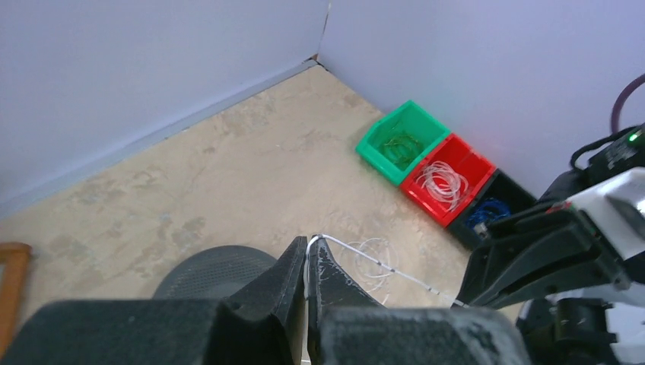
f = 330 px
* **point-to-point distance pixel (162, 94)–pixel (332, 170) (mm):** 353
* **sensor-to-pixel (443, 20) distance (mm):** 647
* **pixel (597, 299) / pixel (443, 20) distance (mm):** 549
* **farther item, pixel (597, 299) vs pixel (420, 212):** pixel (420, 212)
